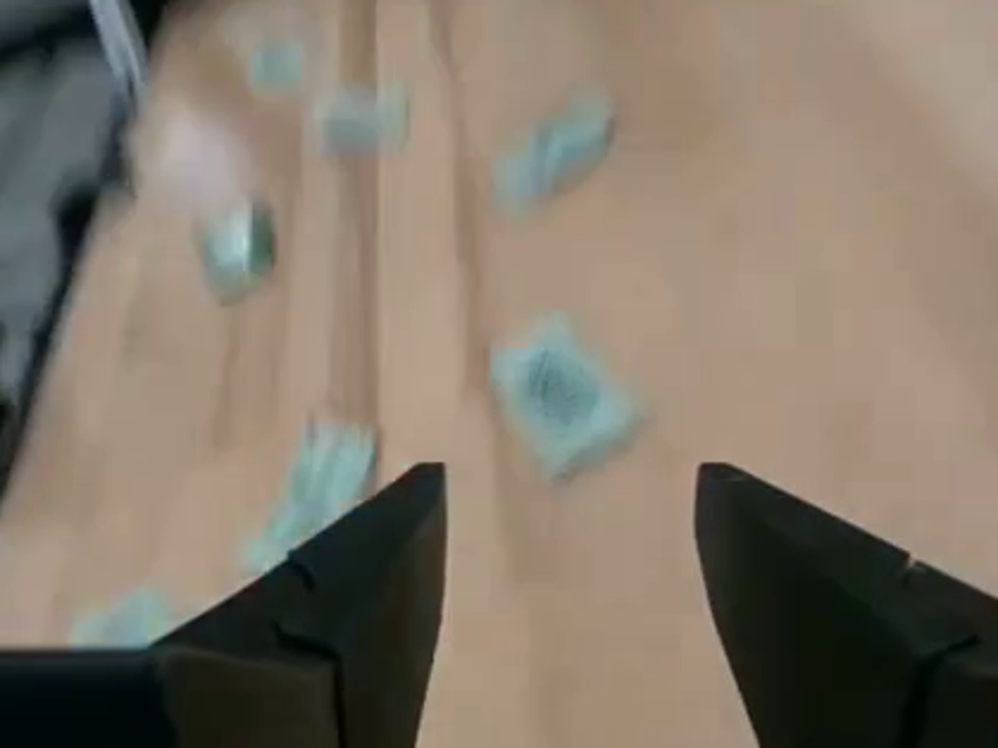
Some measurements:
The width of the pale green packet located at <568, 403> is 0.036 meters.
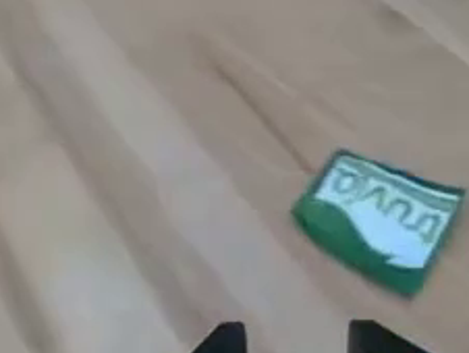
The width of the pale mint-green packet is 0.049 meters.
